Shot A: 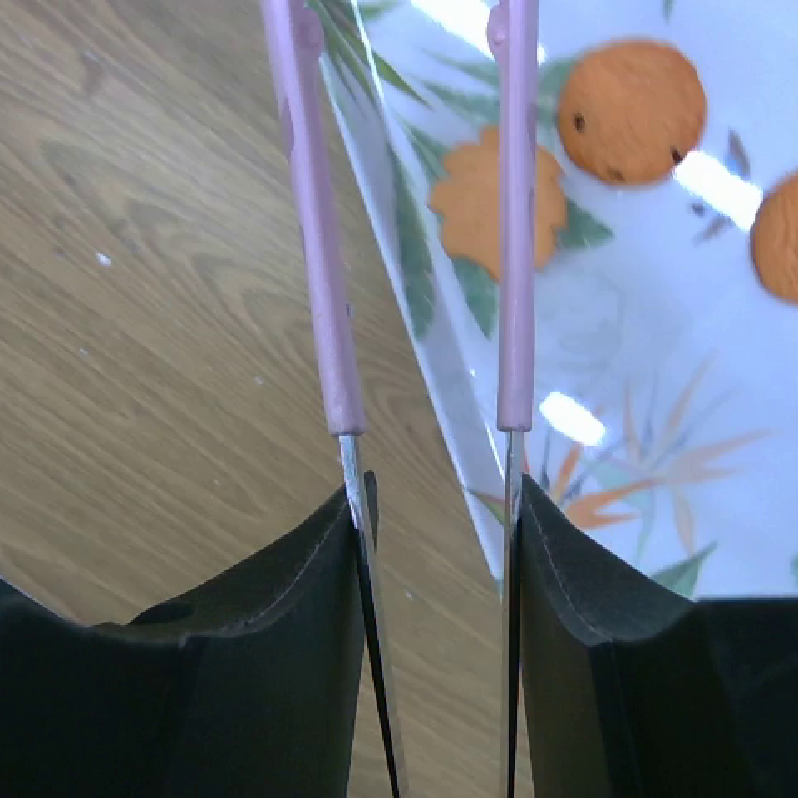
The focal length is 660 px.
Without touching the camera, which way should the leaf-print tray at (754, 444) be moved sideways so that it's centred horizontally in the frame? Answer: left
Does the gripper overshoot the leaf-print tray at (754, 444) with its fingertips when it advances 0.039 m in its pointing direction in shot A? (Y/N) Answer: N
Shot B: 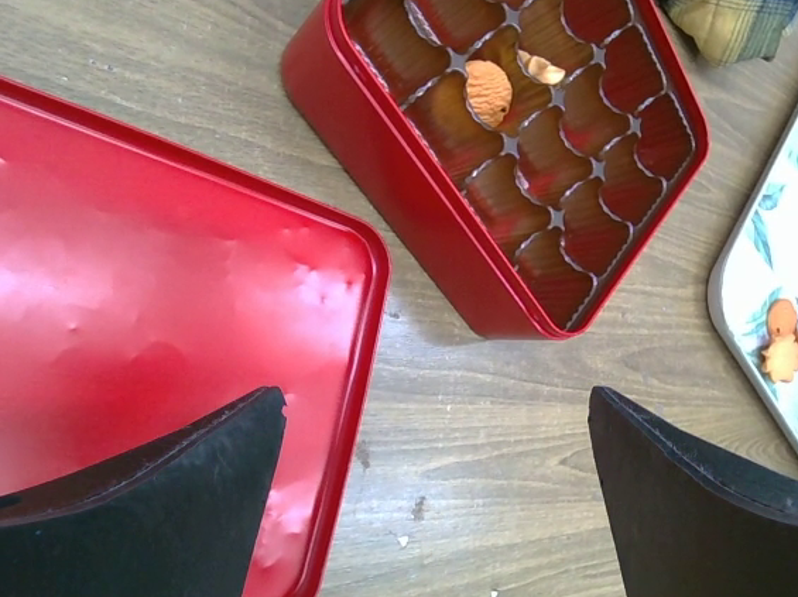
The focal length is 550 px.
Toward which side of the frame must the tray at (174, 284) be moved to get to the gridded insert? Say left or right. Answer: right
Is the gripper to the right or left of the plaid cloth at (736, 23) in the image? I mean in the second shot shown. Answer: left
